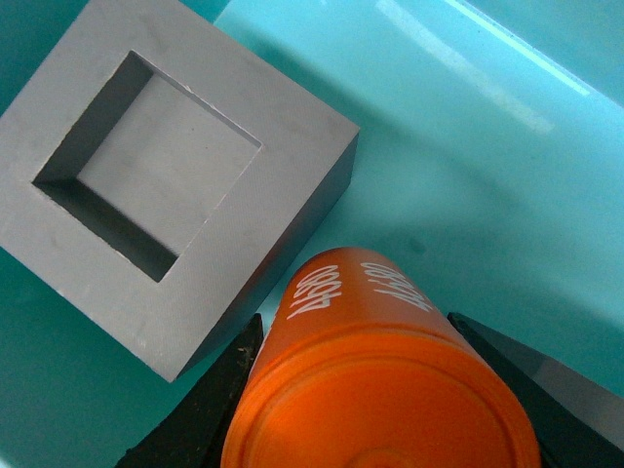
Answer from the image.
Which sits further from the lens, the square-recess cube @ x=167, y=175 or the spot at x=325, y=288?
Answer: square-recess cube @ x=167, y=175
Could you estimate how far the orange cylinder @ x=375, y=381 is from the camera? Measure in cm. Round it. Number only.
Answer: 6
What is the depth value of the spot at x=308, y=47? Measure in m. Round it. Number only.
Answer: 0.19
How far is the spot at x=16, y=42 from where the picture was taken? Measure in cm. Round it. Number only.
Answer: 12
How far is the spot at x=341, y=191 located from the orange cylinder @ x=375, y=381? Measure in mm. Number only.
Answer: 125
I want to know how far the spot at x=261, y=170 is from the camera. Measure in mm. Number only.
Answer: 109
